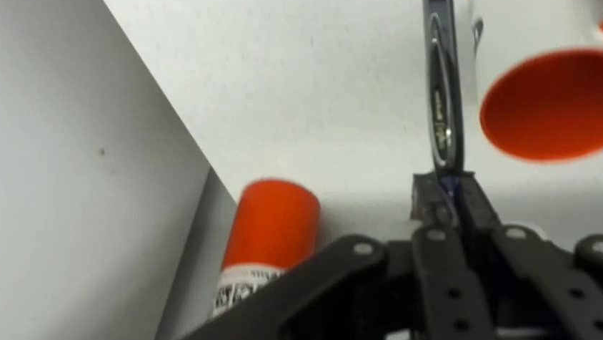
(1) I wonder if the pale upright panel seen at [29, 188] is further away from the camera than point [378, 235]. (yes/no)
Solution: No.
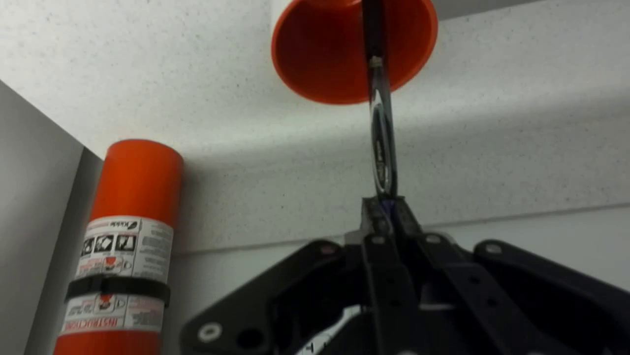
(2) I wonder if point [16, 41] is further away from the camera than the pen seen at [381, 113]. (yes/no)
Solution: Yes.
